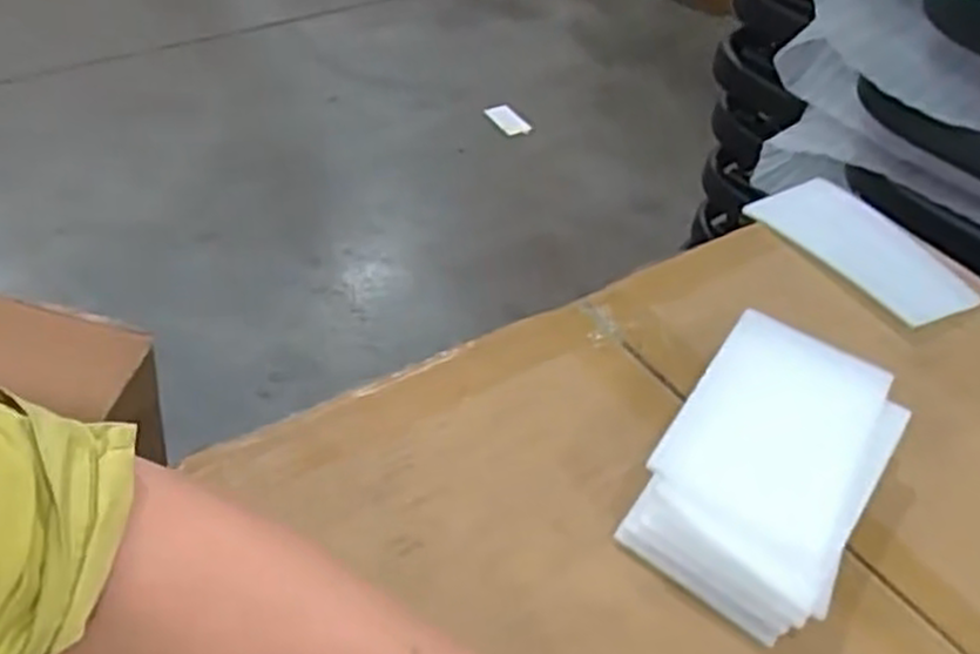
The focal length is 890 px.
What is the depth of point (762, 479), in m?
0.412
